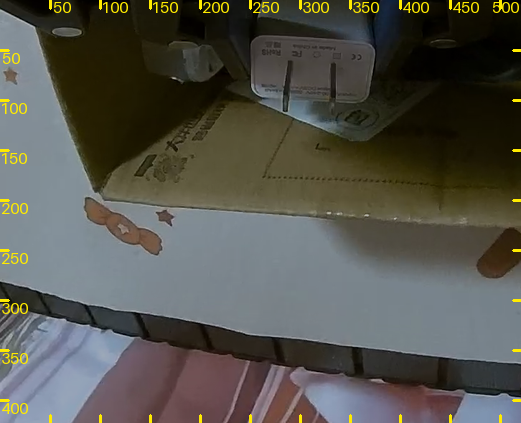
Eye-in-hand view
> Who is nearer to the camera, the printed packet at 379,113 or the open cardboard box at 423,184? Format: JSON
{"estimate": "open cardboard box"}
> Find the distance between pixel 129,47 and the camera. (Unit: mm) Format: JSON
{"estimate_mm": 186}
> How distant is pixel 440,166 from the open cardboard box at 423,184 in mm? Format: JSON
{"estimate_mm": 10}
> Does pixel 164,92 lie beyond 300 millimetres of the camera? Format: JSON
{"estimate": false}
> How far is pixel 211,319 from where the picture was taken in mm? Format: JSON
{"estimate_mm": 393}
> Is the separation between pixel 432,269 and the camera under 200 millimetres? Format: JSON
{"estimate": false}
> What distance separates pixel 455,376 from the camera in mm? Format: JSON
{"estimate_mm": 343}
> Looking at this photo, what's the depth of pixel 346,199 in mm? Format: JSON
{"estimate_mm": 153}
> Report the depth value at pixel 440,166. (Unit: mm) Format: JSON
{"estimate_mm": 153}
